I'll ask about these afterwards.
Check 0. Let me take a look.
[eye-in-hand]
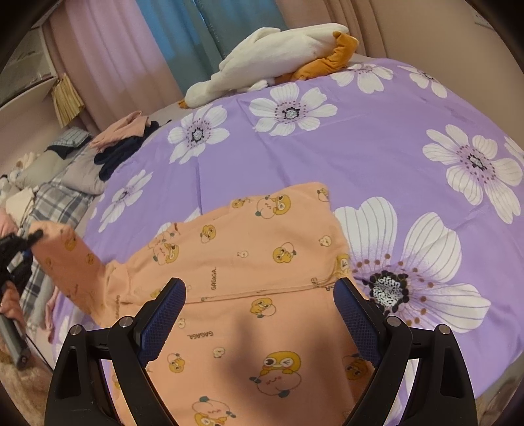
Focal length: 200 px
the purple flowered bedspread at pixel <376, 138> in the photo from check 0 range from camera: 30.7 centimetres
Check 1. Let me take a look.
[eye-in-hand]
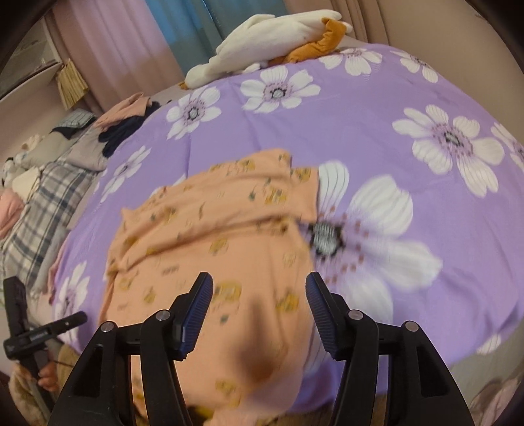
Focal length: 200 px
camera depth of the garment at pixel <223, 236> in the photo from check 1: 24.0 centimetres
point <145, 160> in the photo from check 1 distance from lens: 55.7 centimetres
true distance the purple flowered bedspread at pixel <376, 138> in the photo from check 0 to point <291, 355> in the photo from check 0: 36.9 centimetres
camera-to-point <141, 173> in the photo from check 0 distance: 62.9 centimetres
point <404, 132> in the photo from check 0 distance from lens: 29.4 centimetres
